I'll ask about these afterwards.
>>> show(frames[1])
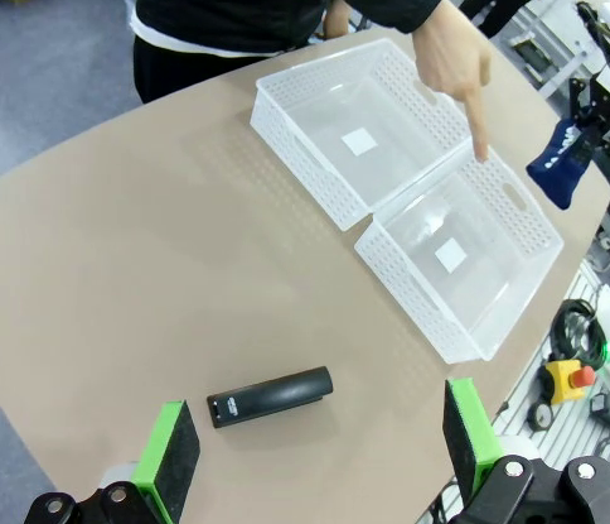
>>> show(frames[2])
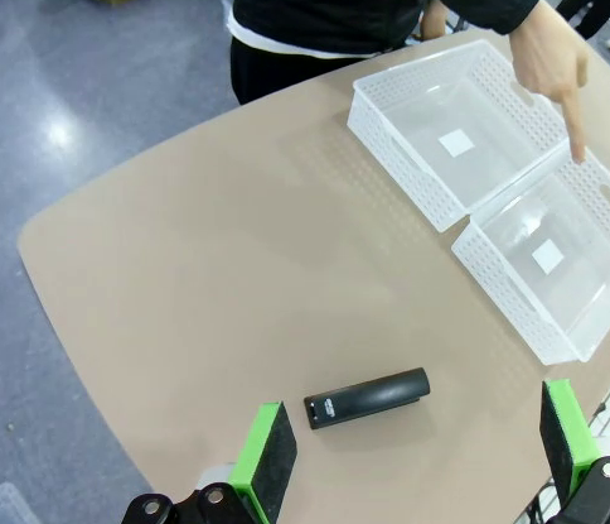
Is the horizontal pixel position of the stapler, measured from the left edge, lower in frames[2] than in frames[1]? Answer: No
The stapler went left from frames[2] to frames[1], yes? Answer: Yes
